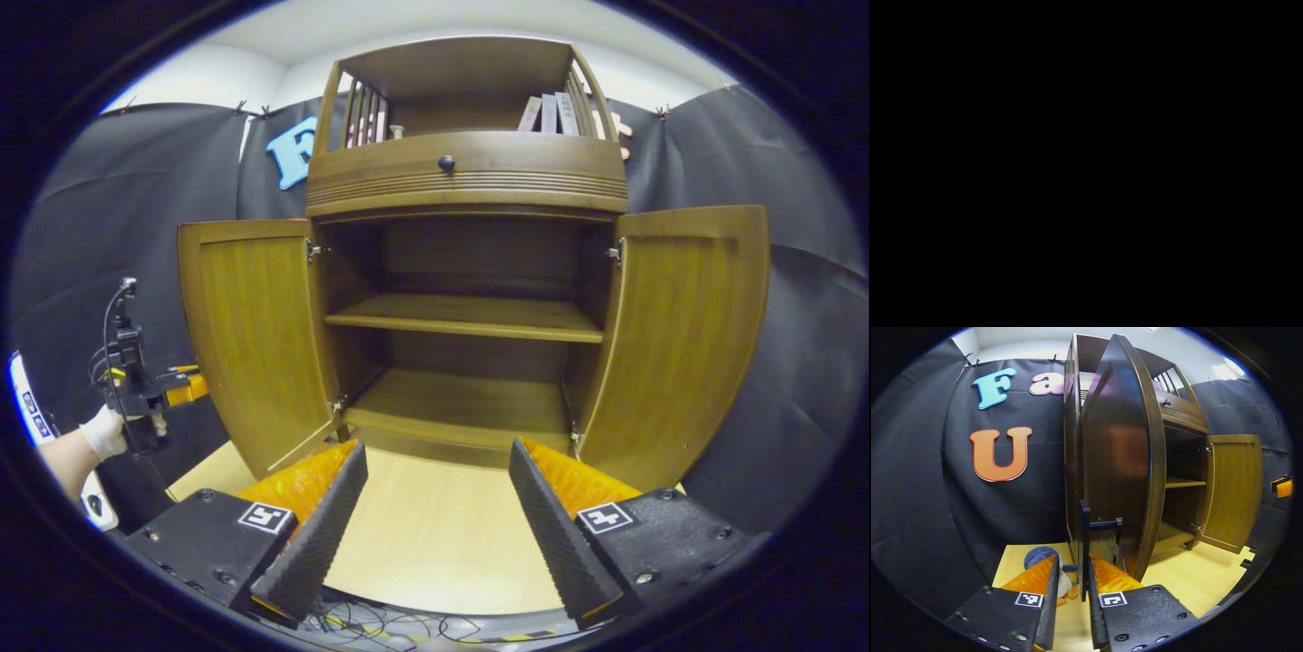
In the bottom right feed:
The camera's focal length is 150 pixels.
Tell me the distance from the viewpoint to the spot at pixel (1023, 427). ~60.7 cm
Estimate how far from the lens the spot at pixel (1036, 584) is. ~8.1 cm
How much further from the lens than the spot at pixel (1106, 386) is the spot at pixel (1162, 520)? ~56.0 cm
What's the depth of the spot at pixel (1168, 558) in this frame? ~50.5 cm
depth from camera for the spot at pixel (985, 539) ~59.6 cm
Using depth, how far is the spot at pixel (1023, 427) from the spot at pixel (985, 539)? ~66.3 cm
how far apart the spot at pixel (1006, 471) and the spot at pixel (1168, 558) ~83.8 cm
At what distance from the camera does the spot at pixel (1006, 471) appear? ~60.3 cm
